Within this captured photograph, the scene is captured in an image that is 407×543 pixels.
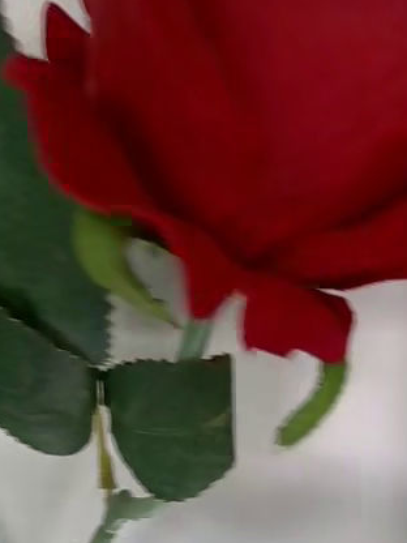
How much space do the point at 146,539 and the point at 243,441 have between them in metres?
0.050

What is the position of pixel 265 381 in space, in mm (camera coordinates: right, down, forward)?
(16, 29, 131)

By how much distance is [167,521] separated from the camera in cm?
15.3

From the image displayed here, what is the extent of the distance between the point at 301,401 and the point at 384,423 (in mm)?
22

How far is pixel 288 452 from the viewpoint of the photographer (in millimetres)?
138

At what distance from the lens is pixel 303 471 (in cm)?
14.0

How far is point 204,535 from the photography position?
153 millimetres

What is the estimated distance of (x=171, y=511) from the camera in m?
0.151

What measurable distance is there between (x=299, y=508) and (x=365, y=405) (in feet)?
0.129

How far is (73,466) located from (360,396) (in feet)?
0.281

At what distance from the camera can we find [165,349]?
133 mm

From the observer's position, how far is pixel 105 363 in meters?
0.134

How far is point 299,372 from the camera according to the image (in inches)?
5.09

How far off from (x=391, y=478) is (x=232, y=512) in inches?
1.83

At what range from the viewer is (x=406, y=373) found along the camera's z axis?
125 millimetres

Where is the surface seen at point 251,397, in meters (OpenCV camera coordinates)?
(0.013, 0.033, 0.134)

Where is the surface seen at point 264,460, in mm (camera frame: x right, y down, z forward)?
(17, 52, 140)

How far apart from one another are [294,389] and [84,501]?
7.6 centimetres
